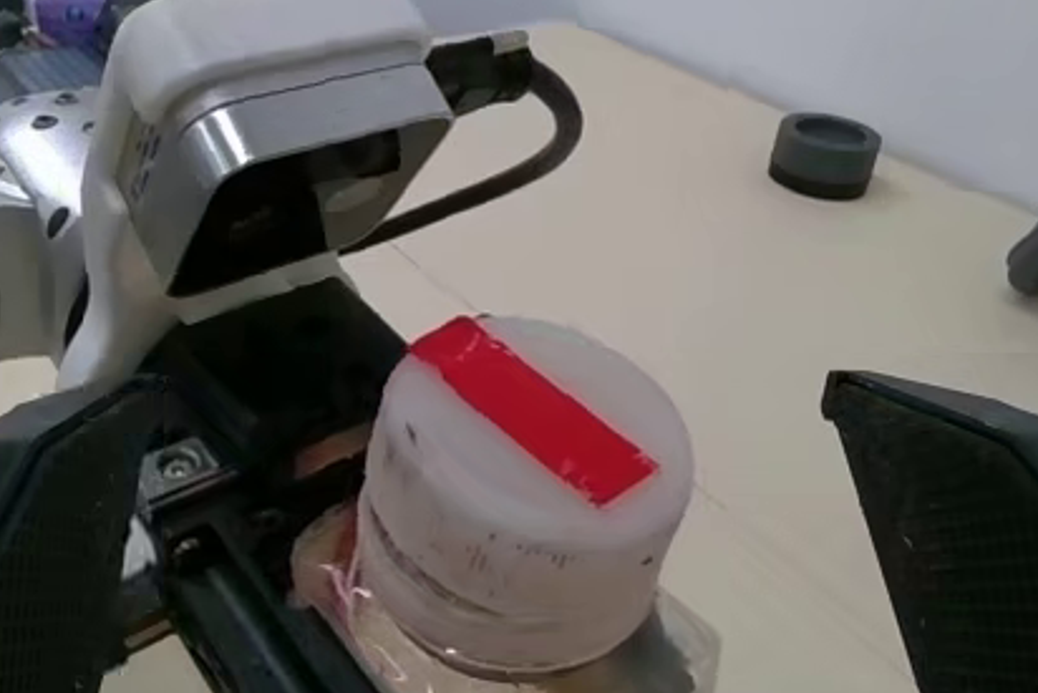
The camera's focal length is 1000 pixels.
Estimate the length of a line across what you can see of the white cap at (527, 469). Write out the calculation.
True span ≈ 4.6 cm
Edge pixels: (461, 657), (576, 334)
Span in the image = √((576 - 461)² + (657 - 334)²) = 343 px
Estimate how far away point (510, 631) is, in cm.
12.3
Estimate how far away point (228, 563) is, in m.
0.163
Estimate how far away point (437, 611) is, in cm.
12.6
